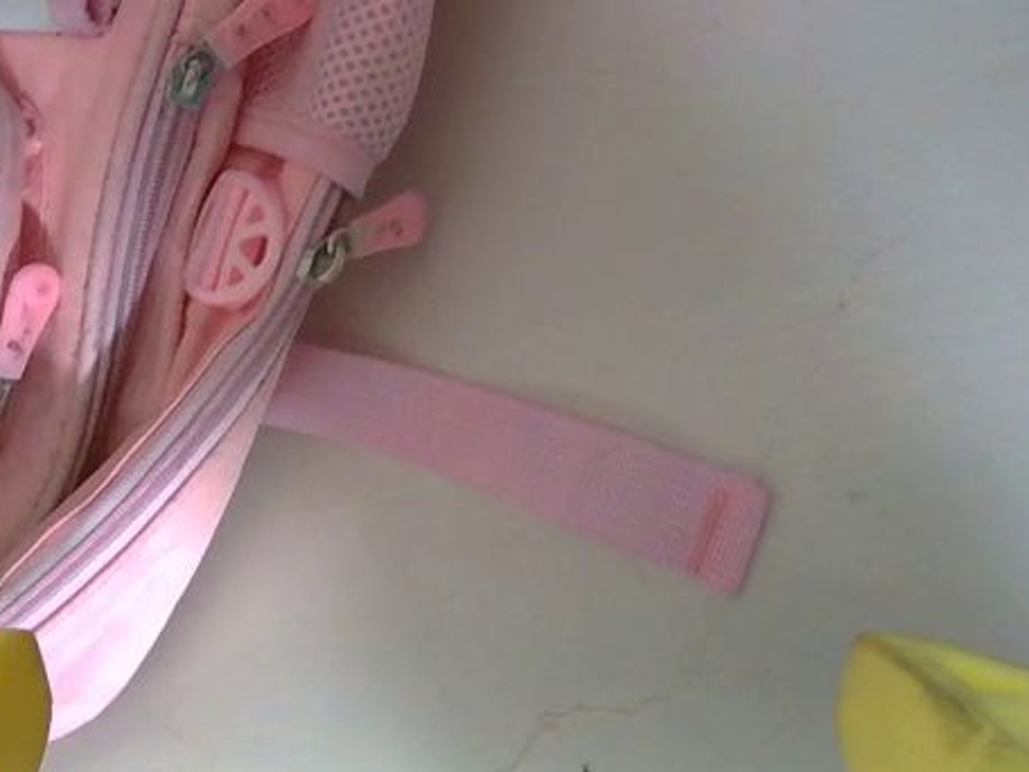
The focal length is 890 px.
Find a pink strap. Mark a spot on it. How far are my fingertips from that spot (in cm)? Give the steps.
Where the fingertips would meet: at (444, 678), depth: about 9.4 cm
Pink strap: at (612, 486), depth: about 21.1 cm
Forward = object depth - fingertip depth = 21.1 - 9.4 = 11.7 cm
Right of the fingertips: about 4.2 cm
Down from the fingertips: about -0.4 cm
Total distance = sqrt(forward^2 + right^2 + down^2) = sqrt(11.7^2 + 4.2^2 + (-0.4)^2) = 12.4 cm
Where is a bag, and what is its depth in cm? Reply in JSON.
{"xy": [41, 423], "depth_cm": 22.0}
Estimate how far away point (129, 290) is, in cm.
21.2
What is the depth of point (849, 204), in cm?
19.3
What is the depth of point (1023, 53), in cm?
18.1
